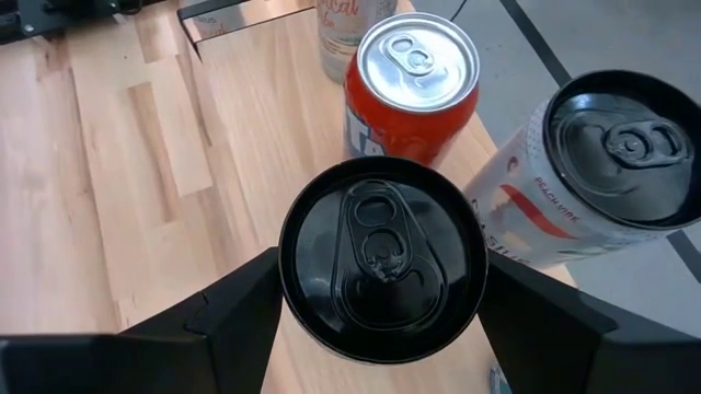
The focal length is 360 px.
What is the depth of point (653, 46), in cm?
155.9
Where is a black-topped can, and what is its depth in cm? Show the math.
Position in the image: (383, 250)
Edge pixels: (279, 259), (485, 259)
Apparent size = 485 - 279 = 206 px
True size ≈ 5.6 cm
Depth = focal length × true size / apparent size = 360 × 5.6 / 206 = 9.8 cm
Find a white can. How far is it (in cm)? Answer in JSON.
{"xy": [348, 16], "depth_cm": 22.7}
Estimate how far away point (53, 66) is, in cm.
47.9
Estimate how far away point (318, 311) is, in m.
0.091
